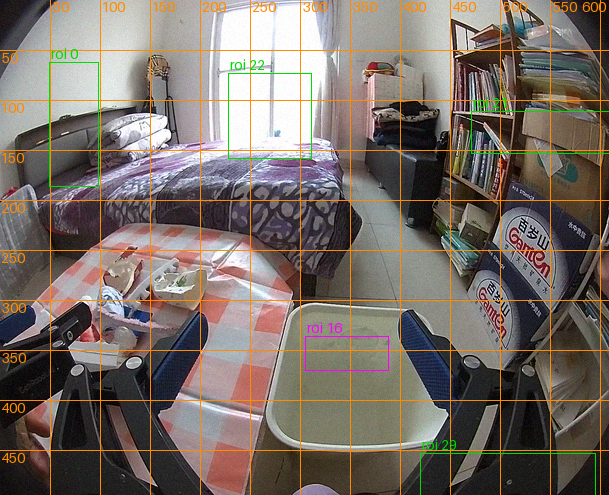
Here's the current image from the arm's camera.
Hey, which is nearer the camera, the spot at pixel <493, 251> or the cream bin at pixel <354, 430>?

the cream bin at pixel <354, 430>

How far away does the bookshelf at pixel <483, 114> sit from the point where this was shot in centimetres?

~59.0 centimeters

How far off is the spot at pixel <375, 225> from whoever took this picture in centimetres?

~123.3 centimeters

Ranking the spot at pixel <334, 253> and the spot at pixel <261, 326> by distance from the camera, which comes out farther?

the spot at pixel <334, 253>

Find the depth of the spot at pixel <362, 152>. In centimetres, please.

~237.6 centimeters

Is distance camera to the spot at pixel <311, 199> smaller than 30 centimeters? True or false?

false

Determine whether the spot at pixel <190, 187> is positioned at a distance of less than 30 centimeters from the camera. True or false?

false

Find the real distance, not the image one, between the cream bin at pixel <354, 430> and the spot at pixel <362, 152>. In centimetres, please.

~252.7 centimeters

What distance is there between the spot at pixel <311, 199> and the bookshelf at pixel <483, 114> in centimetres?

~78.0 centimeters

